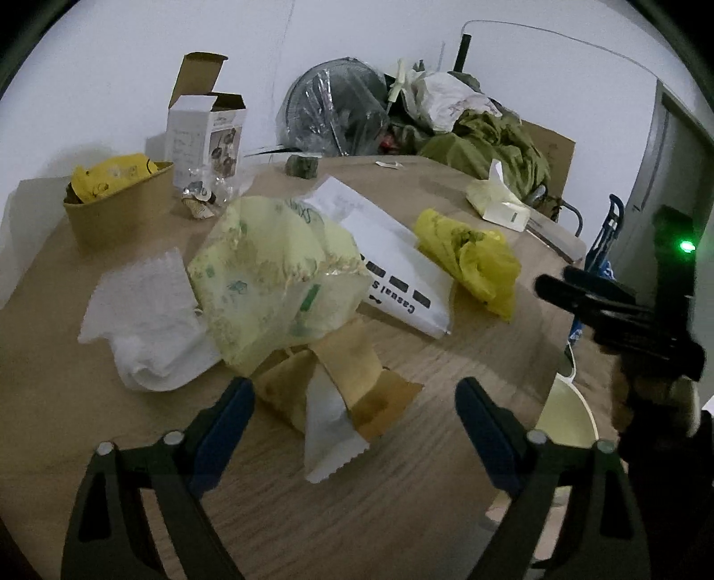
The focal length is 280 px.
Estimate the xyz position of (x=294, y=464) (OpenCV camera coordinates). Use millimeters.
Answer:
(-29, 80, 118)

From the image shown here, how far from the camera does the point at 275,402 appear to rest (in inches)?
5.20

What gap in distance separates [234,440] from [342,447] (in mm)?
45

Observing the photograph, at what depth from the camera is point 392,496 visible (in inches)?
4.42

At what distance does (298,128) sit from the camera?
2.377 ft

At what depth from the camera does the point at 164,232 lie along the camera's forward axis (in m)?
0.250

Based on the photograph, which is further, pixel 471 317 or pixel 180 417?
pixel 471 317

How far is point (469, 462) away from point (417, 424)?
0.041 metres

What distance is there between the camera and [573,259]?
38.8 cm

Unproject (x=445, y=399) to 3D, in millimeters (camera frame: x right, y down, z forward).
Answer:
(59, 61, 162)

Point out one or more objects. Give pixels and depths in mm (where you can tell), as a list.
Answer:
- wadded white tissue (147, 321): 132 mm
- white printed bag (393, 277): 196 mm
- counter (402, 491): 115 mm
- crumpled pale-green wrapper (272, 277)

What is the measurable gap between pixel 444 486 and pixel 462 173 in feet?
2.819

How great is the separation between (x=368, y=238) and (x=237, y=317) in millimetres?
120

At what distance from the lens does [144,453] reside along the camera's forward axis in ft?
0.182

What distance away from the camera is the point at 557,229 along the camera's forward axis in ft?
1.745

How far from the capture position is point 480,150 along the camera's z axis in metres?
0.746

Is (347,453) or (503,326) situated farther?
(503,326)
